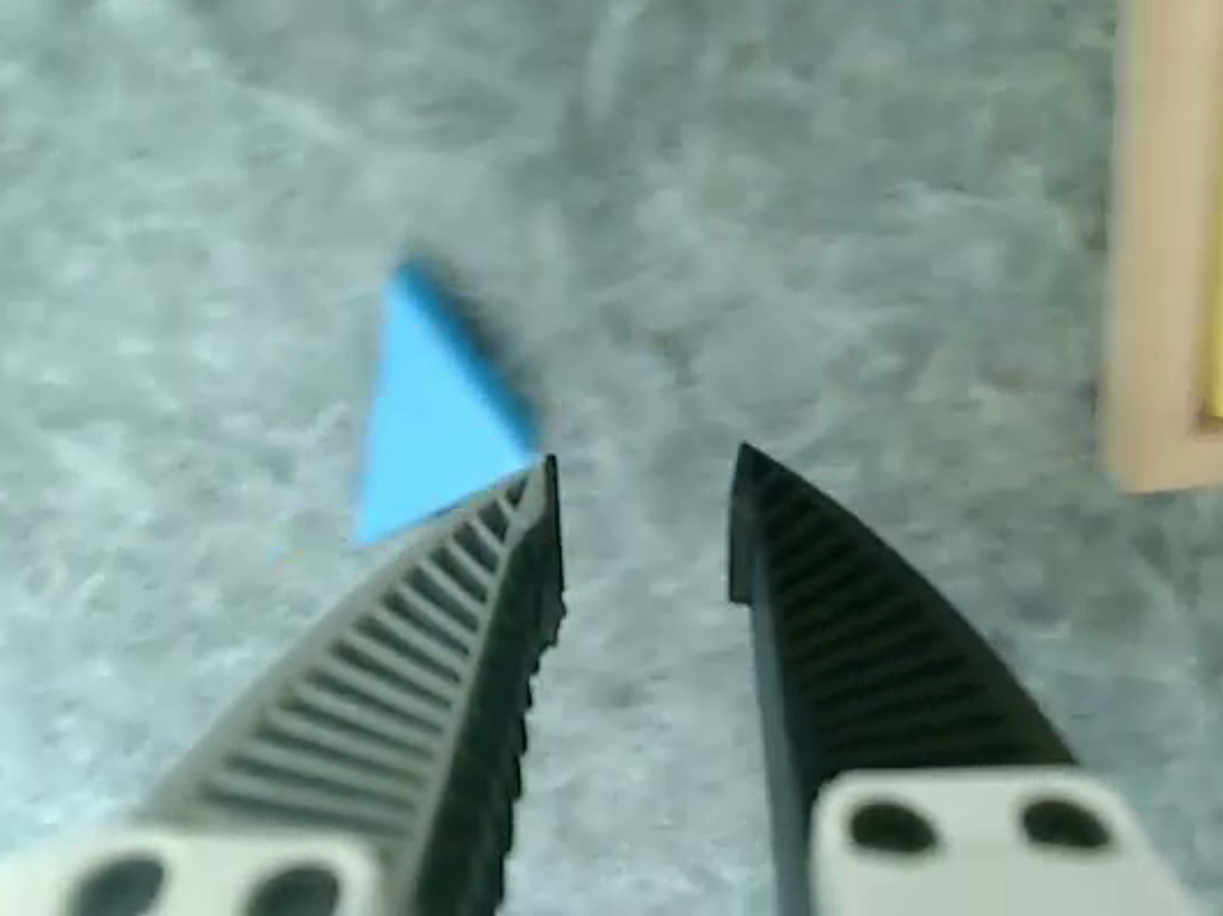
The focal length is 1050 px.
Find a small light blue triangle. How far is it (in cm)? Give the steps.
Pixel: (431, 412)
Opposite edges: (370, 399), (538, 419)
Size in pixels = sqrt((538 - 370)^2 + (419 - 399)^2) = 169 px
Real size: about 2.5 cm
Distance = focal length * real size / size in pixels = 1050 * 2.5 / 169 = 15.5 cm
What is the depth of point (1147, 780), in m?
0.202
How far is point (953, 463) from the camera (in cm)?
16.6
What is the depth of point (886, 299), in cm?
15.2
